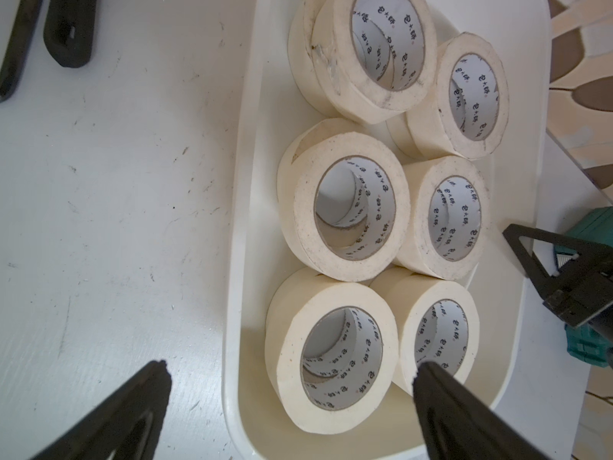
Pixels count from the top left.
1. Compared with the tape roll seen at x=331, y=357, does the top roll seen at x=374, y=42 have more room between it and the photo's bottom edge?
yes
2. In a Cartesian frame with y pointing up over the image, would subtracting the y of the tape roll seen at x=331, y=357 from the y of the top roll seen at x=374, y=42 give a positive or negative number?
positive
